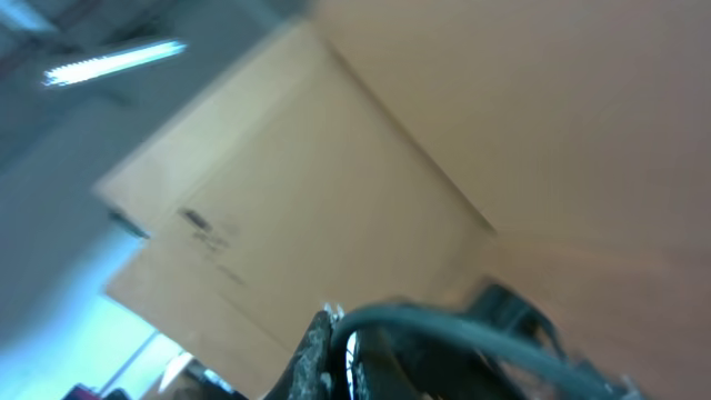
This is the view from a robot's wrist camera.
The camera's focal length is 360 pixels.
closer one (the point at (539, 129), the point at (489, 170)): point at (539, 129)
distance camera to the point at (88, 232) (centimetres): 271.1
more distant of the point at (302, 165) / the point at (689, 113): point at (302, 165)
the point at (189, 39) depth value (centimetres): 279.3
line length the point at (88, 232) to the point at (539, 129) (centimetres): 315.6
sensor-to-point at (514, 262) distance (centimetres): 89.3
